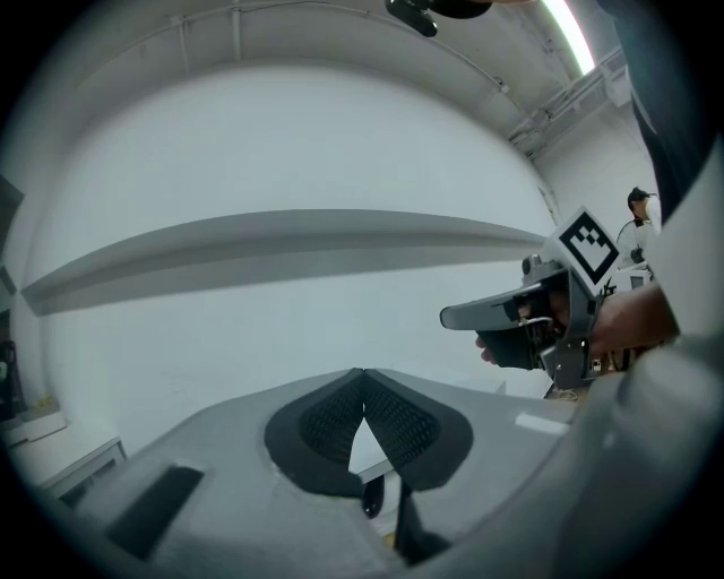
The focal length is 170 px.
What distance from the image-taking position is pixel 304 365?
0.499 meters

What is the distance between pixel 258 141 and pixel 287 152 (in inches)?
5.20

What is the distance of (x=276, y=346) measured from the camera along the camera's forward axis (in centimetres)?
48.8

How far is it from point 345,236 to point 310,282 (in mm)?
226

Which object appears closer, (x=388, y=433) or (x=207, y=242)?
(x=388, y=433)

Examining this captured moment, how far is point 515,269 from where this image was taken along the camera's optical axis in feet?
3.399

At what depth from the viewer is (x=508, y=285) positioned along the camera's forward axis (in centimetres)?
95.0

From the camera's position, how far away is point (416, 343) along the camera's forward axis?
25.02 inches

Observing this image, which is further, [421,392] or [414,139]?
[414,139]

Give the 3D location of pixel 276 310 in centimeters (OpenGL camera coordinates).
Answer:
(-28.0, -7.5, -51.5)

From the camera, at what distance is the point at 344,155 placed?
0.528 metres

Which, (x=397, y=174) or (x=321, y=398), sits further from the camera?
(x=397, y=174)

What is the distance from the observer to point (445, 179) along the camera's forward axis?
67.4cm

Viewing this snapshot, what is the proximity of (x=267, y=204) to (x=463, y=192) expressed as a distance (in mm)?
836

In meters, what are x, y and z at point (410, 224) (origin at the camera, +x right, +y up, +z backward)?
(0.189, 0.255, -0.653)

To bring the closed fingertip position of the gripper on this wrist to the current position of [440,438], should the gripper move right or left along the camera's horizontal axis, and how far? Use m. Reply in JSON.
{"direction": "right", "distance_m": 0.018}

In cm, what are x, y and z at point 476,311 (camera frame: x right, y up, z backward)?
(10.5, -2.2, -14.1)

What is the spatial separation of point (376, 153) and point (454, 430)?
2.598 ft

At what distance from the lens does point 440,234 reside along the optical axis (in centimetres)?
81.3

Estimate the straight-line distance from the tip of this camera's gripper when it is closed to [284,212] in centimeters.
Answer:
47.4

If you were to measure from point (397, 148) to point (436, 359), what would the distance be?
92.4 cm

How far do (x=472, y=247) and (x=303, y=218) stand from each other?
92.0cm

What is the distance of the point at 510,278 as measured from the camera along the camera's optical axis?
98.1 cm

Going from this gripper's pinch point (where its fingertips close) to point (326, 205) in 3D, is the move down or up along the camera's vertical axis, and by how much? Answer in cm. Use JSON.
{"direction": "up", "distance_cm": 29.4}

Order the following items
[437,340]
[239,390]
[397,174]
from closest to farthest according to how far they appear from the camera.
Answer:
[239,390]
[397,174]
[437,340]

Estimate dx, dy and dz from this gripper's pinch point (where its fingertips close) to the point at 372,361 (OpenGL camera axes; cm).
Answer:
(2.5, -20.5, -45.7)

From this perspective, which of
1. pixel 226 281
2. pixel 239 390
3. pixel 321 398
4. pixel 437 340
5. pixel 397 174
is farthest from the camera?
pixel 437 340
